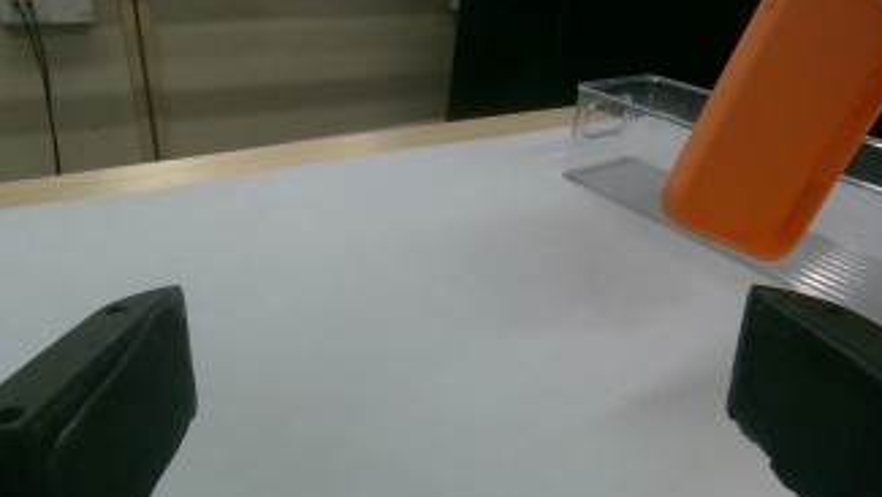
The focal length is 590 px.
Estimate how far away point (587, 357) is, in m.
0.29
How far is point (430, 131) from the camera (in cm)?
61.2
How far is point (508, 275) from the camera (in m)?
0.34
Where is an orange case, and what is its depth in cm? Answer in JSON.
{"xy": [831, 42], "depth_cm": 23.7}
